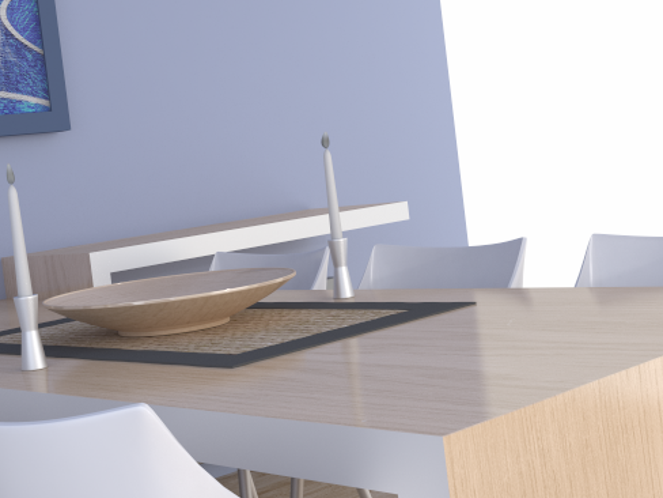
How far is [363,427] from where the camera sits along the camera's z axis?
130 cm

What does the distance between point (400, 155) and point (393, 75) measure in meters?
0.31

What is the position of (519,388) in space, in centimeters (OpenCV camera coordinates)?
(21, 16, 142)

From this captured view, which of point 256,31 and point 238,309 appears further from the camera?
point 256,31

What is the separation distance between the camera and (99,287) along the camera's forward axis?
249cm

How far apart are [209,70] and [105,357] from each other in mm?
2213

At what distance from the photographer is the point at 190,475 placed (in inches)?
47.2

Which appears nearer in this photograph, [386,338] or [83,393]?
[83,393]

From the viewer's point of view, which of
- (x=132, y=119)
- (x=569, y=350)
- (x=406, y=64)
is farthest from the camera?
(x=406, y=64)

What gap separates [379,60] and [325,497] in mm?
1807

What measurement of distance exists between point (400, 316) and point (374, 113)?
8.61 ft

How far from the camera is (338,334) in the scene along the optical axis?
1988 mm

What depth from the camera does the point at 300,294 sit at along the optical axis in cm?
269

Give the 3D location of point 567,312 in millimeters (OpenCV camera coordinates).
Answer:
(374, 100, 1979)

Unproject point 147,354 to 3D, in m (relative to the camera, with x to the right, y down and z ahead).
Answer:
(-0.31, 0.18, 1.99)

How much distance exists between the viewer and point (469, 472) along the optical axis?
4.10ft

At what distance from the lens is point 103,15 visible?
3.77m

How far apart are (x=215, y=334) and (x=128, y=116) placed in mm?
1807

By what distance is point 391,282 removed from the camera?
2909mm

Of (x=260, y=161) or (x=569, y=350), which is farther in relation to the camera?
(x=260, y=161)

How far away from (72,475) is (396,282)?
176 cm

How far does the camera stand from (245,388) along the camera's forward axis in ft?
5.26

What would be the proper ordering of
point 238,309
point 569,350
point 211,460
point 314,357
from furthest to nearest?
point 238,309, point 314,357, point 569,350, point 211,460
